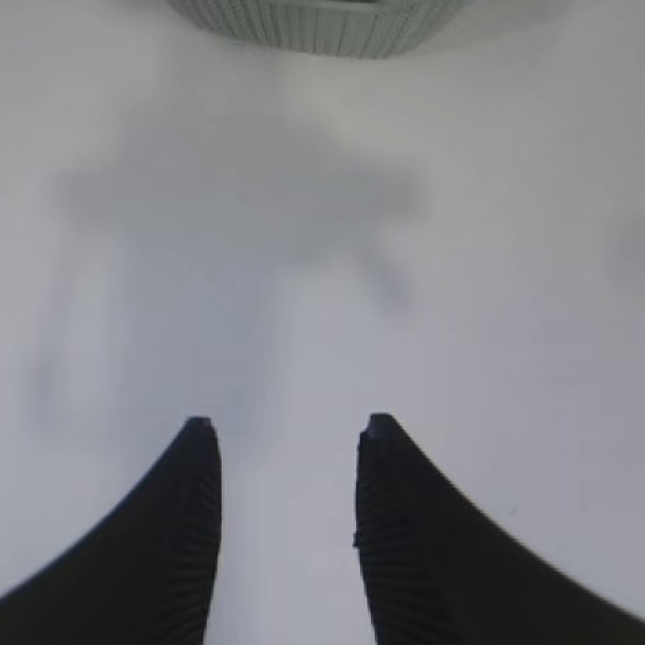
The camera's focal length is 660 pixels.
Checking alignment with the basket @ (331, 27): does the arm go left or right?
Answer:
Right
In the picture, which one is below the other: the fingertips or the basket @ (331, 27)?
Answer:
The fingertips
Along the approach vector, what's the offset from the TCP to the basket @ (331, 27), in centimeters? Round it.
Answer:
17 cm
